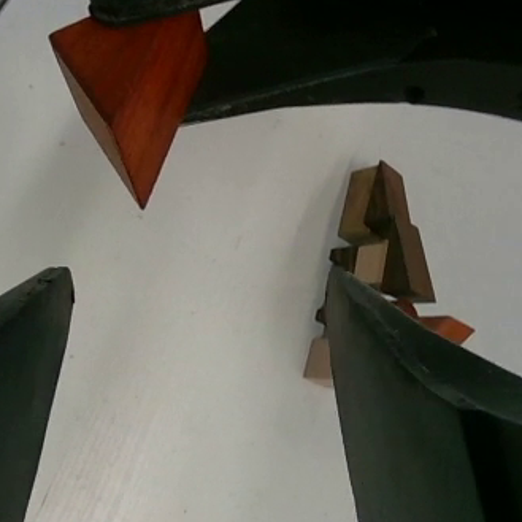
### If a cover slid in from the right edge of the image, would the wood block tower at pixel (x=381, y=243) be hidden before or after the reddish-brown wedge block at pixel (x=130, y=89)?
before

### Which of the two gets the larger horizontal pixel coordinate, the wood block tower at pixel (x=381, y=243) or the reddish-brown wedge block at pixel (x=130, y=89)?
the wood block tower

